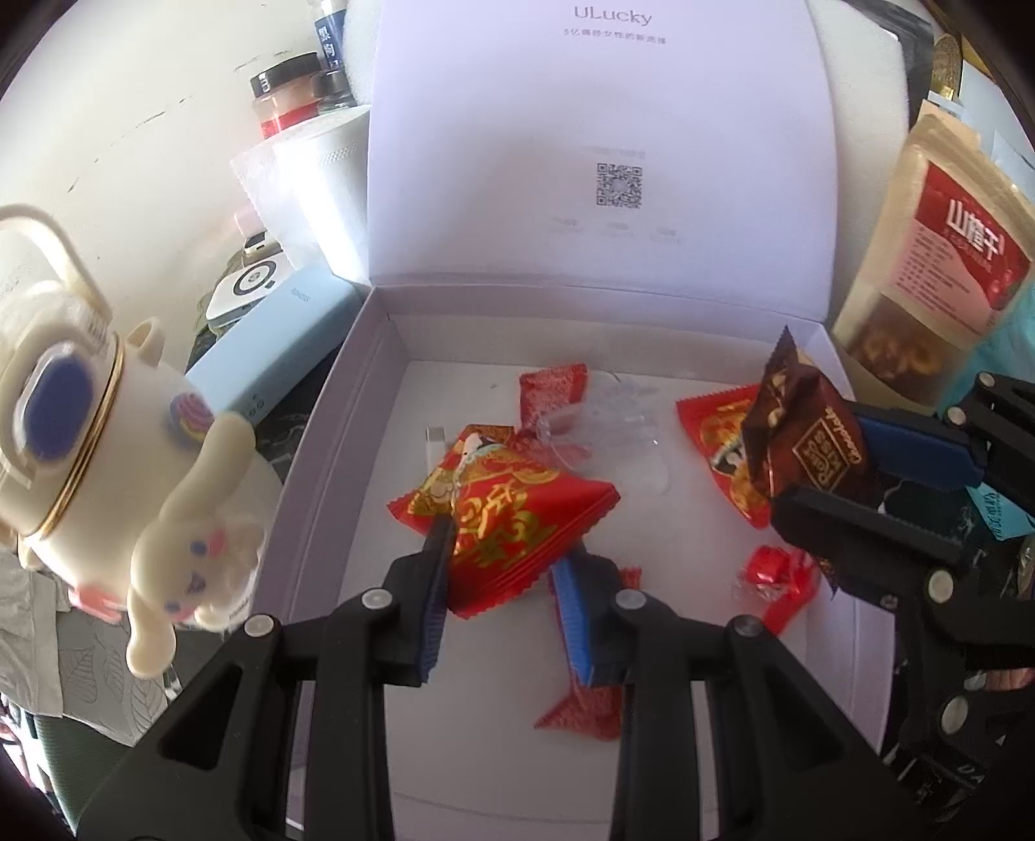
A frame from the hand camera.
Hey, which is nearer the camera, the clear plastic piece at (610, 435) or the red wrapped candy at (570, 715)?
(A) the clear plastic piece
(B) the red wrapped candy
(B)
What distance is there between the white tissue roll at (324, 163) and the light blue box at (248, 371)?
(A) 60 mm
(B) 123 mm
(B)
